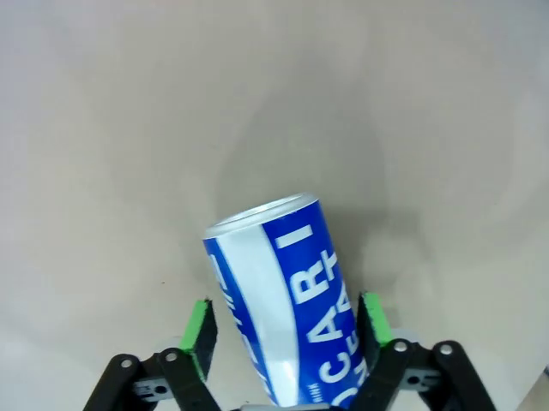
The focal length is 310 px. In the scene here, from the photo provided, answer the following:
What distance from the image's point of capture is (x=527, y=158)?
0.132 m

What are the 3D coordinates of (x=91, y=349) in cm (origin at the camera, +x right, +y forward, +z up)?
(-13.6, 18.7, -10.1)

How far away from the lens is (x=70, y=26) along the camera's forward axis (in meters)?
0.155

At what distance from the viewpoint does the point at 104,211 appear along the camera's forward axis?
168 mm

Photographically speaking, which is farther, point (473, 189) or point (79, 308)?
point (79, 308)

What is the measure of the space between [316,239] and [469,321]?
0.388 ft

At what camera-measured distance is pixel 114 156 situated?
162mm

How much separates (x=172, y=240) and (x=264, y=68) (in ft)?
0.339

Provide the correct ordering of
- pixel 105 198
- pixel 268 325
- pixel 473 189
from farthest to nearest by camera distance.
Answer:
pixel 105 198 > pixel 473 189 > pixel 268 325

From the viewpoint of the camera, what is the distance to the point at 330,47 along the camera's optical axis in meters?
0.140

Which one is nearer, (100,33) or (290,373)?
(290,373)

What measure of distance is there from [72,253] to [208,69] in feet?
0.480

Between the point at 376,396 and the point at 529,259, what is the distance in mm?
142

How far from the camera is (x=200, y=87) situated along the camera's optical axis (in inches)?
5.94

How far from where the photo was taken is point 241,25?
14.3cm

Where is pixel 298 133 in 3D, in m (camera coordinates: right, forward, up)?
(0.011, 0.148, 0.039)

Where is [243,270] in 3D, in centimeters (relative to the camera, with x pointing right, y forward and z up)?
(-1.1, 10.8, -2.0)

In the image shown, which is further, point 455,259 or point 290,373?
point 455,259

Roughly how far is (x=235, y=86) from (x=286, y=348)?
125 millimetres

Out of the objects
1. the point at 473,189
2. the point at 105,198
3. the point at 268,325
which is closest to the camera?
the point at 268,325

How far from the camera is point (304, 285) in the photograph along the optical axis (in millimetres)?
110

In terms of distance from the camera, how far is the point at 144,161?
160 mm

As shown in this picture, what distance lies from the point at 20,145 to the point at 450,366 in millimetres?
281
